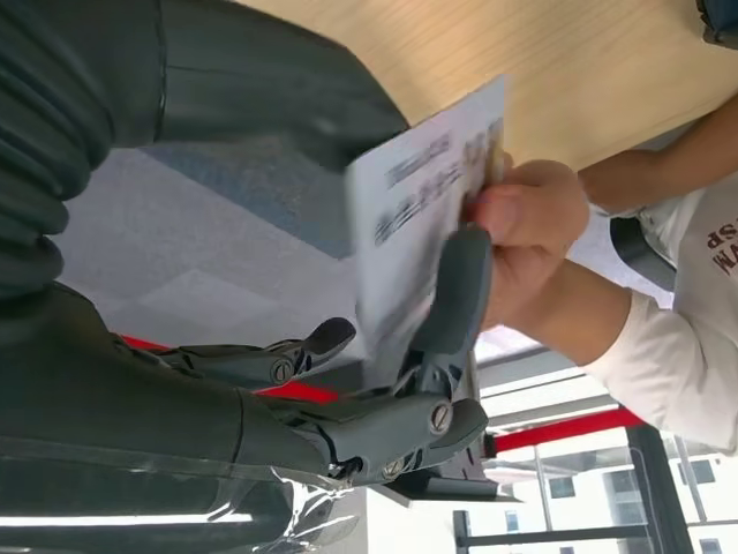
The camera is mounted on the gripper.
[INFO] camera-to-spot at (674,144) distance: 57.4 cm
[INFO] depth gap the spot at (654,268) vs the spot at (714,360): 40.7 cm
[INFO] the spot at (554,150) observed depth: 54.2 cm
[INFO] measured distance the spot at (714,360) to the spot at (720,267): 12.5 cm
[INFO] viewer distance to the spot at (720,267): 55.1 cm
